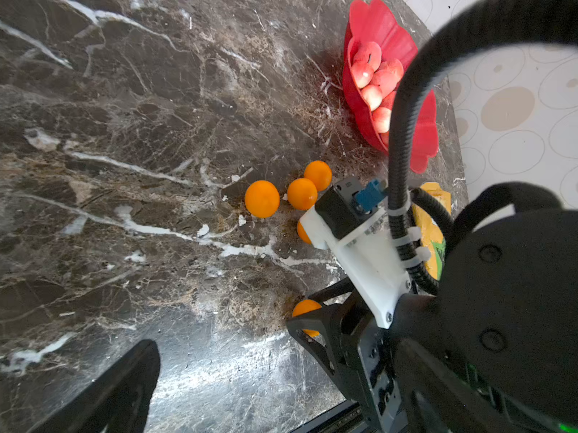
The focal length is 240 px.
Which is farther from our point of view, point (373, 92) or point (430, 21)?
point (430, 21)

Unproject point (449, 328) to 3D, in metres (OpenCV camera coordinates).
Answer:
(0.058, 0.038, 0.091)

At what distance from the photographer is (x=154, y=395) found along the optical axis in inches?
6.69

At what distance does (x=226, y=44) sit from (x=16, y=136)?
19.5 cm

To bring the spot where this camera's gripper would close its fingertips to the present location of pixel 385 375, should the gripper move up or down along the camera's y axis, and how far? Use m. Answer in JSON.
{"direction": "down", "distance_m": 0.049}

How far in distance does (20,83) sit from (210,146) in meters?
0.127

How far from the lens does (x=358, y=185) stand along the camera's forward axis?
17.8 centimetres

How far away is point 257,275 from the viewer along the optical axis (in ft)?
0.773

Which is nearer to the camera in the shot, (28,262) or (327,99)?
(28,262)

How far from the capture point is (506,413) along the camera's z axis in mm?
121

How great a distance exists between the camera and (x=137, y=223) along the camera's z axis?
0.177 meters

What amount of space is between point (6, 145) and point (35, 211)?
41mm

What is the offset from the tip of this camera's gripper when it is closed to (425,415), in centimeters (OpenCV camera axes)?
(5.0, 1.2, -1.2)

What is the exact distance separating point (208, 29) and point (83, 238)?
0.710 ft

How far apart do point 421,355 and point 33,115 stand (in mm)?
244

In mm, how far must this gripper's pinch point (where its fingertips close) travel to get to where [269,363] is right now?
159

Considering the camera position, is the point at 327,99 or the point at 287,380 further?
the point at 327,99

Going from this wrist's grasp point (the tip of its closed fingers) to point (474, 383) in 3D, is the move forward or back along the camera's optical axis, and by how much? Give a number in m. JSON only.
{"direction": "forward", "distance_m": 0.036}

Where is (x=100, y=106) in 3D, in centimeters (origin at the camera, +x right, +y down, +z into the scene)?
(-14.0, -7.7, 17.3)

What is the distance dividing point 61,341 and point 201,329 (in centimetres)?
8.8

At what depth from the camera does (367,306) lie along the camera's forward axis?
177 millimetres

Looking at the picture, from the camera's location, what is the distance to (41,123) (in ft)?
0.494

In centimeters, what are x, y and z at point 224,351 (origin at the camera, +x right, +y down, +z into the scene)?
(-5.6, 10.8, 20.6)

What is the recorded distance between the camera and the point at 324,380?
0.887ft

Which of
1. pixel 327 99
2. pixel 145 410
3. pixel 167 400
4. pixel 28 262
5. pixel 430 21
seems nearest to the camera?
pixel 145 410

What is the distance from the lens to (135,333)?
0.550 feet

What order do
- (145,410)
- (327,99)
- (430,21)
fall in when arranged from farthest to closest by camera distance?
(430,21) → (327,99) → (145,410)
